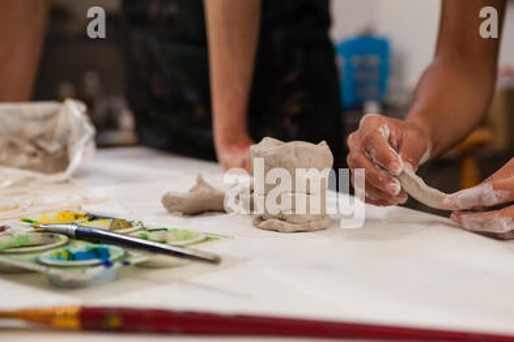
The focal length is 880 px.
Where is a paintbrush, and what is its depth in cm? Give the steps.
Location: (127, 242)
Edge pixels: (35, 225), (220, 260)
Apparent span = sqrt((220 - 35)^2 + (260 - 225)^2) = 188 px
Real span: about 15.0 cm
Depth = focal length * real span / apparent span = 880 * 15.0 / 188 = 70.2 cm
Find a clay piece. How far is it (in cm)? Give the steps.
Location: (296, 188)
Edge pixels: (288, 142), (296, 231)
Apparent span = sqrt((296 - 288)^2 + (231 - 142)^2) = 89 px
Real span: about 8.0 cm
Depth = focal length * real span / apparent span = 880 * 8.0 / 89 = 79.1 cm
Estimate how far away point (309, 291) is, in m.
0.650
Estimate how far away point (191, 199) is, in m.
0.854
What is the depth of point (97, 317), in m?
0.590
